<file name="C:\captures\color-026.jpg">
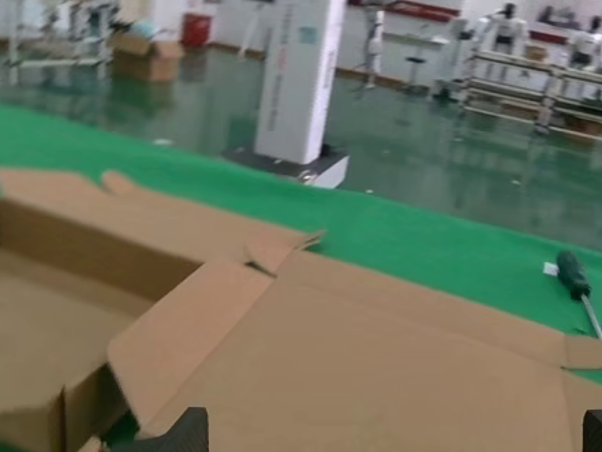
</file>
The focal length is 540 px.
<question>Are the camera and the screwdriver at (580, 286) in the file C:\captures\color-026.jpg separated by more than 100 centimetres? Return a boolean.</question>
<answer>False</answer>
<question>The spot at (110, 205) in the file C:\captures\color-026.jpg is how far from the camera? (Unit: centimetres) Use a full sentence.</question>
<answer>Relative to the camera, the spot at (110, 205) in the file C:\captures\color-026.jpg sits at a depth of 61.5 centimetres.</answer>
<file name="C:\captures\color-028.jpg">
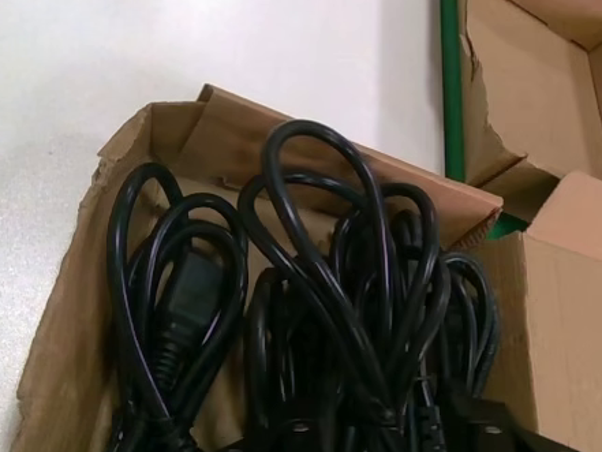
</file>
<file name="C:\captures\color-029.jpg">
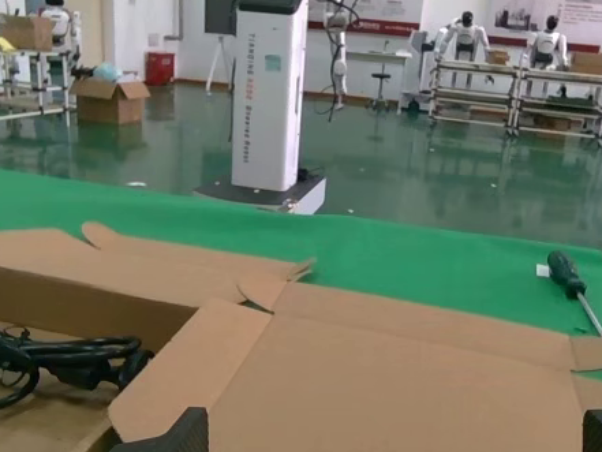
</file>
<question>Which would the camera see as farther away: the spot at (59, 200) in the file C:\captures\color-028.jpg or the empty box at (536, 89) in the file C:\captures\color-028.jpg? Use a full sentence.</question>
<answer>From the camera's viewpoint, the farther of the spot at (59, 200) in the file C:\captures\color-028.jpg and the empty box at (536, 89) in the file C:\captures\color-028.jpg is the empty box at (536, 89) in the file C:\captures\color-028.jpg.</answer>
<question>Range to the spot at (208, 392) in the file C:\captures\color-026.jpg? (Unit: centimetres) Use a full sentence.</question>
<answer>The distance between the lens and the spot at (208, 392) in the file C:\captures\color-026.jpg is 32.4 centimetres.</answer>
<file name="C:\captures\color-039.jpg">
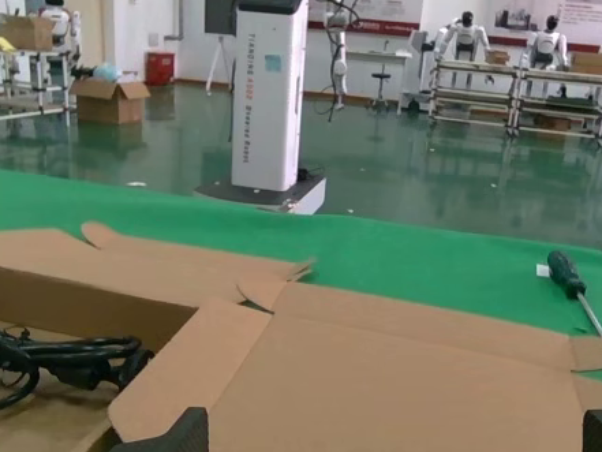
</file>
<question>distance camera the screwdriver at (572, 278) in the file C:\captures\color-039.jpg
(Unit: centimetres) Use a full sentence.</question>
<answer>The z-distance from the camera to the screwdriver at (572, 278) in the file C:\captures\color-039.jpg is 61.9 centimetres.</answer>
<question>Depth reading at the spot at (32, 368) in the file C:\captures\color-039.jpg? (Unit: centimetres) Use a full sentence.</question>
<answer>The spot at (32, 368) in the file C:\captures\color-039.jpg is at a depth of 40.6 centimetres.</answer>
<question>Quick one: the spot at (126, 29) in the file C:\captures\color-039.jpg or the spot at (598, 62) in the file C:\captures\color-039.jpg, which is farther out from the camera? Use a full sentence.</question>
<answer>From the camera's viewpoint, the farther of the spot at (598, 62) in the file C:\captures\color-039.jpg and the spot at (126, 29) in the file C:\captures\color-039.jpg is the spot at (126, 29) in the file C:\captures\color-039.jpg.</answer>
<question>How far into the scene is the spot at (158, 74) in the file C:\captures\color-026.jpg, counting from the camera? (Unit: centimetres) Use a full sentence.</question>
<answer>The spot at (158, 74) in the file C:\captures\color-026.jpg lies at roughly 545.2 centimetres from the camera.</answer>
